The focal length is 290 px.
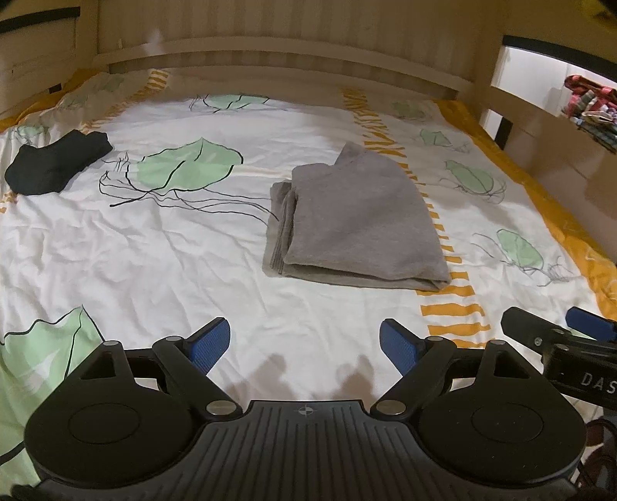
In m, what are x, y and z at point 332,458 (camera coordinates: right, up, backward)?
(0.005, -0.039, -0.046)

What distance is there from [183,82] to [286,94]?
463mm

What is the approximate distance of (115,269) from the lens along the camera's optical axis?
294mm

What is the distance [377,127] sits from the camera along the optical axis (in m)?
0.76

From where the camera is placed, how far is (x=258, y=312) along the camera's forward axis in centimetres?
27.8

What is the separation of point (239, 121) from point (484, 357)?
741 millimetres

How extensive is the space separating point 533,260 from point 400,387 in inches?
19.92

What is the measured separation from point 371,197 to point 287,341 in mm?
213

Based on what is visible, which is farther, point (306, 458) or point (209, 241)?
point (209, 241)

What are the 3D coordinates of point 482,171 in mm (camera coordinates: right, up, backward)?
(460, 226, -621)

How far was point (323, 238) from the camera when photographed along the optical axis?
0.977 feet

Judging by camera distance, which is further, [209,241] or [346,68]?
[346,68]

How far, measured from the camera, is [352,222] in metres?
0.32

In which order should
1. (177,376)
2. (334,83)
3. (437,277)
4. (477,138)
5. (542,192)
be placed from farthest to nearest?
(334,83) > (477,138) > (542,192) > (437,277) > (177,376)

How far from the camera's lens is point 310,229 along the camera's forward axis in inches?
11.78

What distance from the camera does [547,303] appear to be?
0.31 metres

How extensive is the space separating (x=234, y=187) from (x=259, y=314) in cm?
25.7

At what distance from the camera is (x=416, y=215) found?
35.7cm

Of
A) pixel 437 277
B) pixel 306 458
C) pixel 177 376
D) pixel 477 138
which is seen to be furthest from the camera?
pixel 477 138

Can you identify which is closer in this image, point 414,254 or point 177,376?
point 177,376

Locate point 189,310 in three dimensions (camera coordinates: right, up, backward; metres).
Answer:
(-0.117, -0.053, -0.271)

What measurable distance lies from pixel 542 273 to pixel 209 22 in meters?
1.42

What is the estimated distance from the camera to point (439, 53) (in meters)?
0.94
